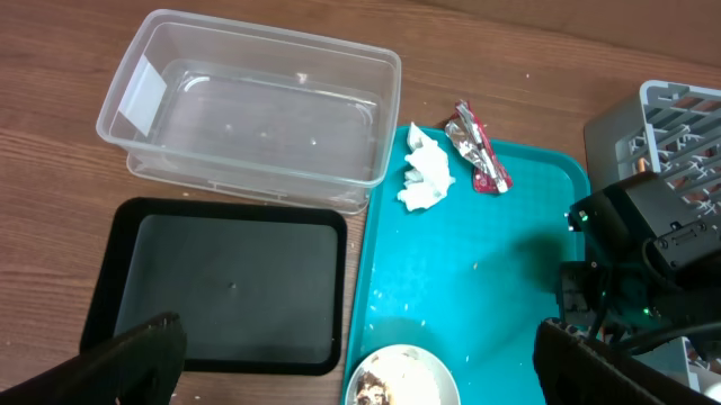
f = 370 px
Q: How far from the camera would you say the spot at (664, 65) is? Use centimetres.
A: 62.3
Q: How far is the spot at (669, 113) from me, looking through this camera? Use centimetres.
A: 51.0
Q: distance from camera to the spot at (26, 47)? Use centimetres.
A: 52.3
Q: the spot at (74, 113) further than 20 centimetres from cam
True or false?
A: true
